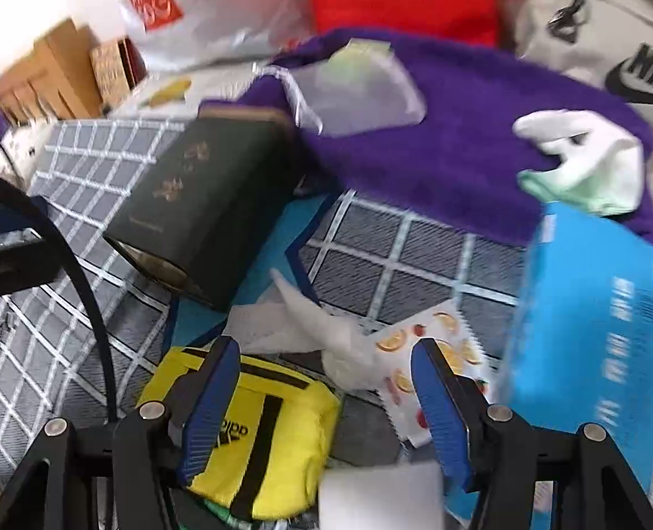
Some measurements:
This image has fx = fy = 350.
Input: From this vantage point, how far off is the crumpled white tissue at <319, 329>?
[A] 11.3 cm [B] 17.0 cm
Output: B
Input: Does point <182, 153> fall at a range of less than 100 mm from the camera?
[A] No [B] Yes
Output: A
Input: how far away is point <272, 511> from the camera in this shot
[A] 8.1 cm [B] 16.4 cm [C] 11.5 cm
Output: C
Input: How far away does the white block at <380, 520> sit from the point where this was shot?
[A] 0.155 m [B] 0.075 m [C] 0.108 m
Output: C
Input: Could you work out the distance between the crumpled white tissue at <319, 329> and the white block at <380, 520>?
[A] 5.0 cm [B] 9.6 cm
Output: B
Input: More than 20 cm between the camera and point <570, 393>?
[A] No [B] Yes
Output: A
